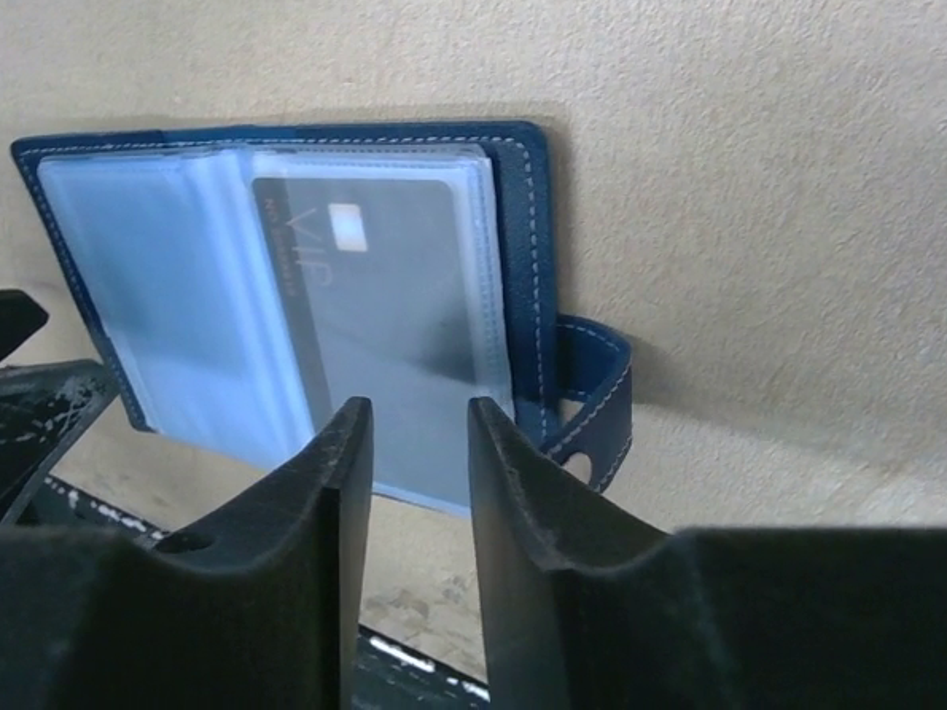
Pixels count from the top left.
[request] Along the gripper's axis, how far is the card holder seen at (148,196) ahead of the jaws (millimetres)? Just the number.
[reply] 60
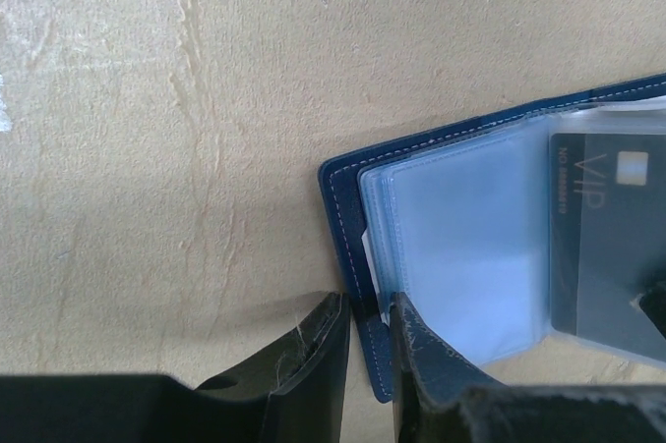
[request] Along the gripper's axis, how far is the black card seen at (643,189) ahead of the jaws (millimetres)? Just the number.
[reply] 22
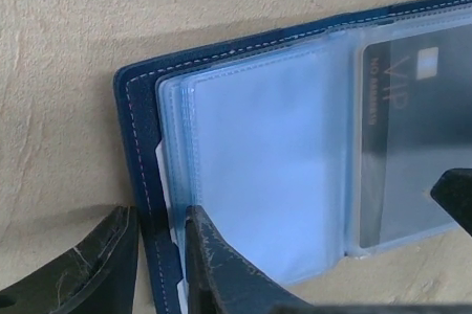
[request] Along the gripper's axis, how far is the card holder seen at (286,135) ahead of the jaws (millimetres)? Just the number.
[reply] 23
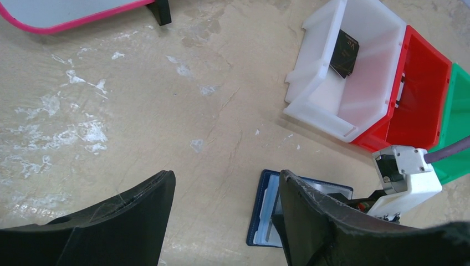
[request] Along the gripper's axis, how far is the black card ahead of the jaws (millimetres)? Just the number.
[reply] 250
